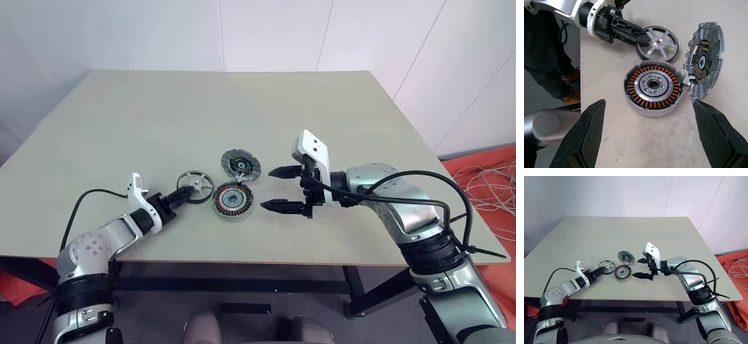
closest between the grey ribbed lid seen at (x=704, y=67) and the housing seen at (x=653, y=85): grey ribbed lid
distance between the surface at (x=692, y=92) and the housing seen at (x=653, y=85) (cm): 6
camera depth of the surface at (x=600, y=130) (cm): 9
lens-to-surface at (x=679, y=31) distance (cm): 30
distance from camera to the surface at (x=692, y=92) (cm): 18
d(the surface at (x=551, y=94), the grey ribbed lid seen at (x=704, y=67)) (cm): 99
